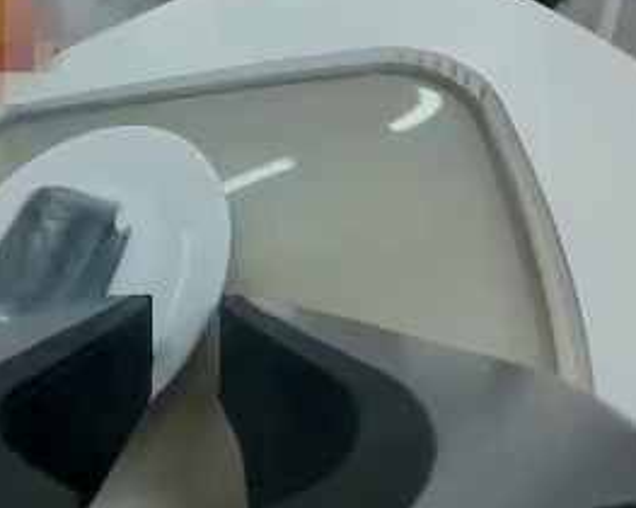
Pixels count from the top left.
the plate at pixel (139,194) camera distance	13 cm
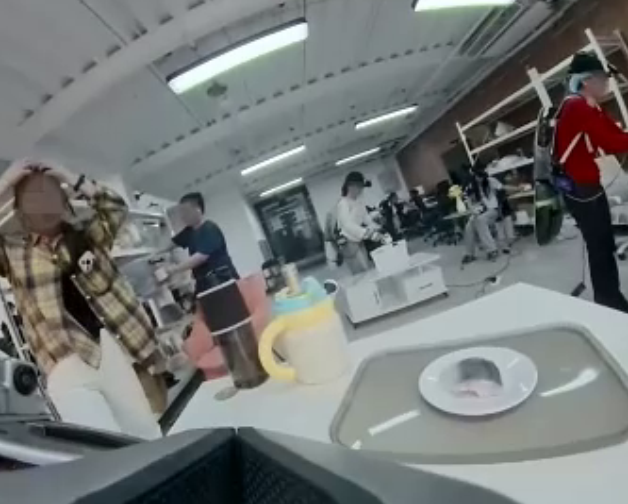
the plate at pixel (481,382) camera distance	34 cm
